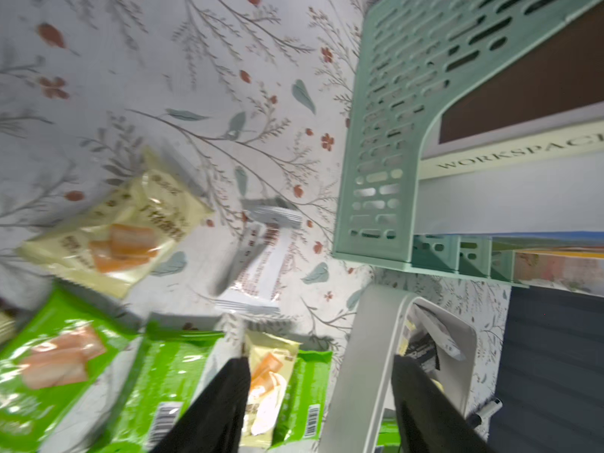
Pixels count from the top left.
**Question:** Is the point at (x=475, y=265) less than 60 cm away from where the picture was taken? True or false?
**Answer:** true

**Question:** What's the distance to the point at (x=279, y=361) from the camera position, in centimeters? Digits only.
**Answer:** 21.0

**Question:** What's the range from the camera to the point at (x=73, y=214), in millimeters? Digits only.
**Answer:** 155

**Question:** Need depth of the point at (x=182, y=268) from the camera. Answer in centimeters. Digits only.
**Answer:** 18.6

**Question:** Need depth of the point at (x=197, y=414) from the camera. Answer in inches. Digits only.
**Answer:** 2.7

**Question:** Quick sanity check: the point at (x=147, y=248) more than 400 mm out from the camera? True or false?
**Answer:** false

